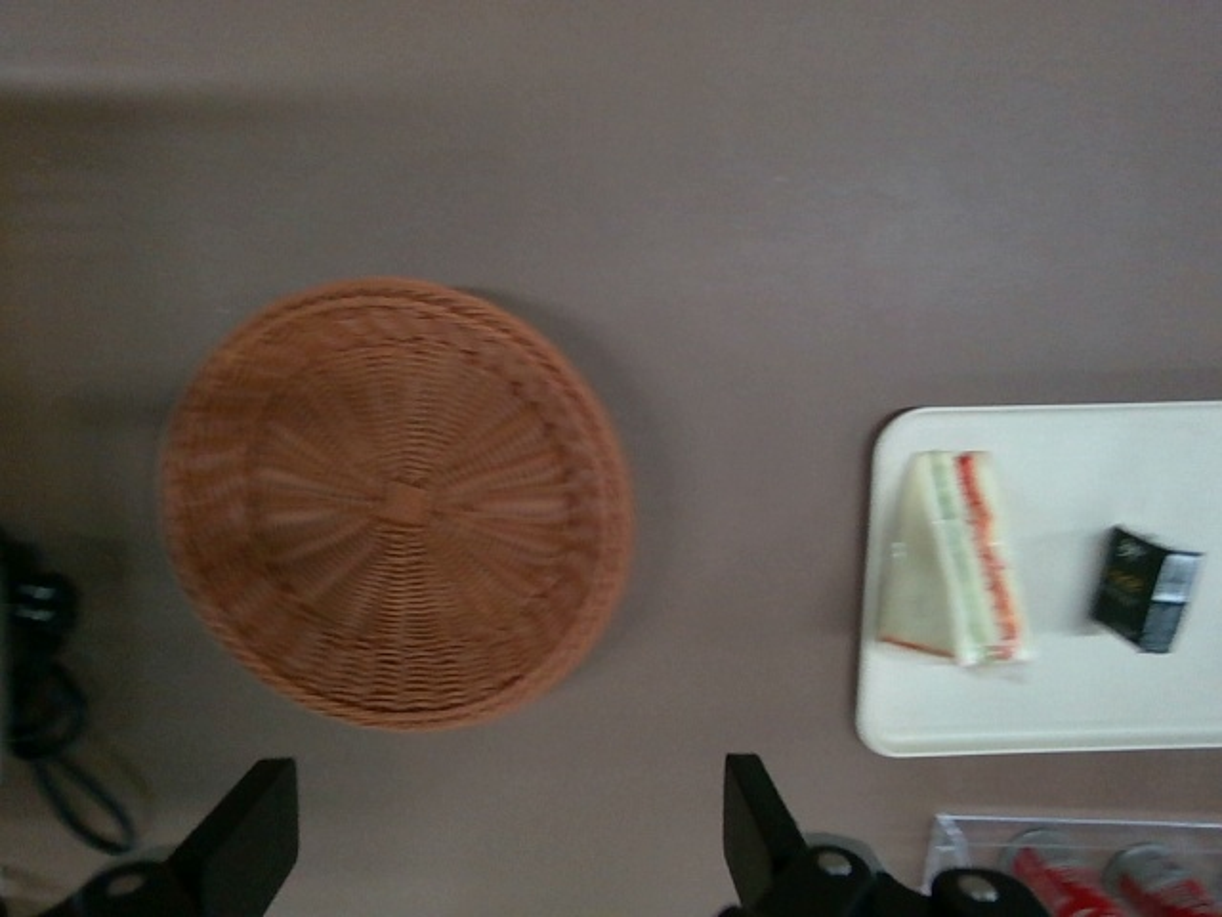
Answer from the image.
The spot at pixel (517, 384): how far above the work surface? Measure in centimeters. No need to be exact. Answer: 2 cm
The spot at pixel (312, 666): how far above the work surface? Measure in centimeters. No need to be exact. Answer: 4 cm
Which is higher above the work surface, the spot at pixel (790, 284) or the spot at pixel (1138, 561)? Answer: the spot at pixel (1138, 561)
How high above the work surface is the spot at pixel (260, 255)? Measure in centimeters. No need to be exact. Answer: 0 cm
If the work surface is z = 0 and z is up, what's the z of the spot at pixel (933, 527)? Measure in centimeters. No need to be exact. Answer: 3 cm
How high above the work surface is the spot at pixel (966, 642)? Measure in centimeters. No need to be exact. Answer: 8 cm
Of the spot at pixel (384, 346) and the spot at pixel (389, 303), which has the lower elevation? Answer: the spot at pixel (384, 346)
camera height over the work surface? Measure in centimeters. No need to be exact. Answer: 50 cm
